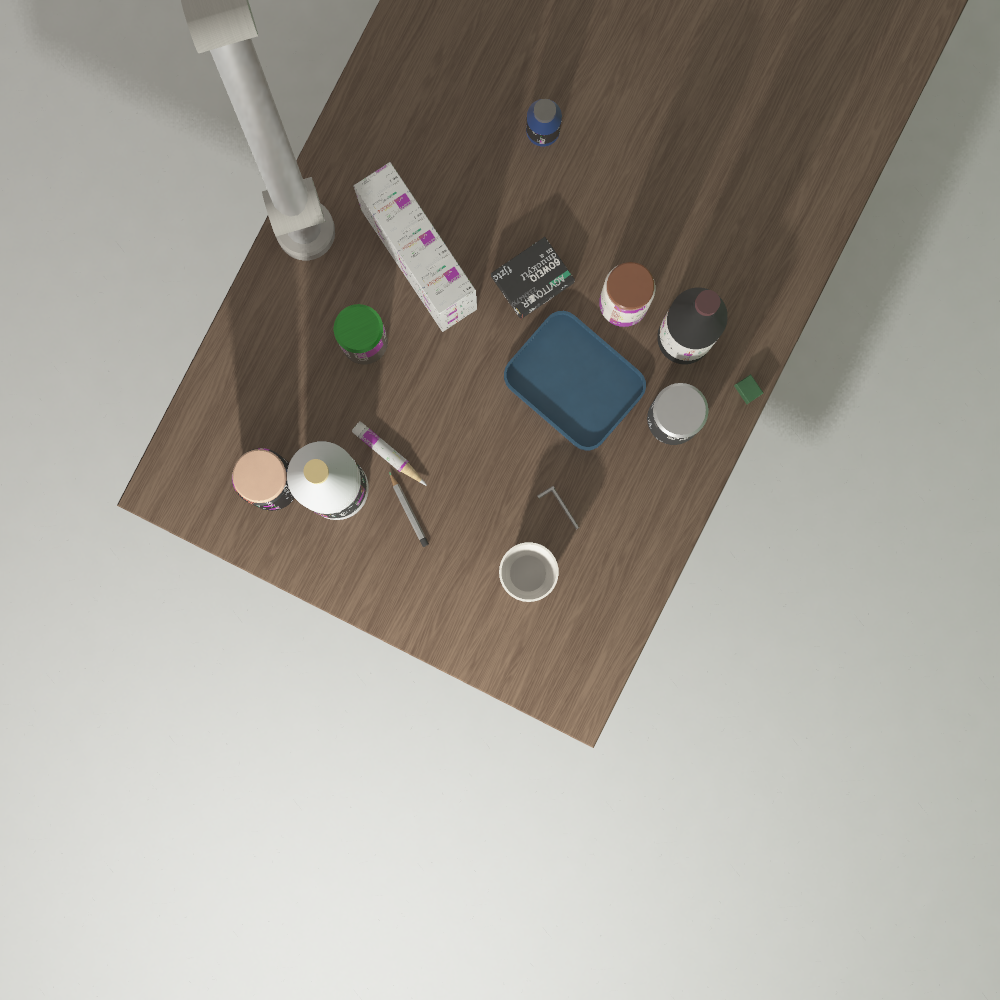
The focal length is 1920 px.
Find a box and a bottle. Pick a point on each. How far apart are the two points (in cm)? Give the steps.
Box: at (416, 246), depth: about 252.0 cm
Bottle: at (327, 480), depth: about 237.0 cm
Difference across the image: about 32.6 cm
Depth difference = 252.0 - 237.0 = 15.0 cm
Distance = sqrt(difference across the image^2 + depth difference^2) = sqrt(32.6^2 + 15.0^2) = 35.9 cm
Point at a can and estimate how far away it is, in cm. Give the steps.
Location: (361, 334)
Opposite edges: (339, 345), (382, 323)
Size in the image = sqrt((382 - 339)^2 + (345 - 323)^2) = 48 px
Physical size: about 6.4 cm
Distance from the camera = focal length * physical size / size in the image = 1920 * 6.4 / 48 = 256.0 cm
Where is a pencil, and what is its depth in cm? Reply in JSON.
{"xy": [409, 511], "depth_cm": 264.7}
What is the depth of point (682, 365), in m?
2.669
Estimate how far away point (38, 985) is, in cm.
321.1
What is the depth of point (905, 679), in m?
3.245
